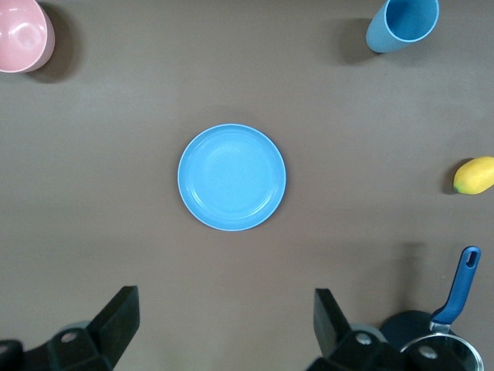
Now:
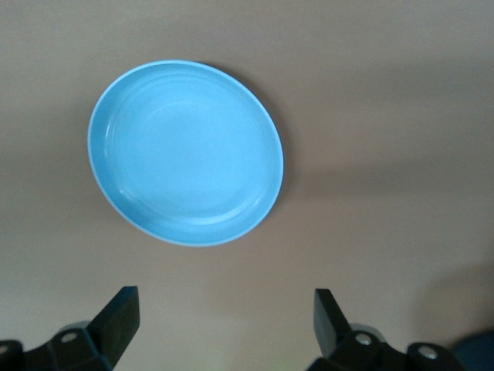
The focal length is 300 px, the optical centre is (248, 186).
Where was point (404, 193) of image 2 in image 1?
[347, 211]
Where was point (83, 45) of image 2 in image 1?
[189, 112]
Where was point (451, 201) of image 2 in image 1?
[371, 218]
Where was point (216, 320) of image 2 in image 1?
[223, 300]
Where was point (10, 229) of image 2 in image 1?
[96, 215]
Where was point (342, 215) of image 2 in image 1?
[313, 222]
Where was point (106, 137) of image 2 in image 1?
[188, 159]
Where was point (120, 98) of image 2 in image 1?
[203, 140]
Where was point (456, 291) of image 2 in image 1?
[379, 282]
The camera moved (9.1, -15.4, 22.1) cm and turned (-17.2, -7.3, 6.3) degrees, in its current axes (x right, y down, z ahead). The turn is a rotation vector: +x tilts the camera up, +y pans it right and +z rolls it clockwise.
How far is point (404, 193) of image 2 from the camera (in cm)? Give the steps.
Same point in image 1: (347, 211)
Lens distortion: small
Without the rotation = (347, 211) rotated by (17.2, 7.3, -6.3) degrees = (392, 104)
Disparity in y = 104 - 193 = -89 px
Pixels from centre = 104 - 186 = -82 px
Depth = (focal length × move down - pixels from centre × move ahead) / disparity = (300 × (-15.4) - (-82) × 22.1) / (-89) = (-4620 - (-1812.2)) / (-89) = -2807.8 / (-89) = 31.5 cm
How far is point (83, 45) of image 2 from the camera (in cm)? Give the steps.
Same point in image 1: (189, 112)
Lens distortion: small
Without the rotation = (189, 112) rotated by (17.2, 7.3, -6.3) degrees = (209, 14)
Disparity in x = 209 - 83 = 126 px
Pixels from centre = 209 - 248 = -39 px
Depth = (focal length × move right - pixels from centre × move ahead) / disparity = (300 × 9.1 - (-39) × 22.1) / 126 = (2730 - (-861.9)) / 126 = 3591.9 / 126 = 28.5 cm
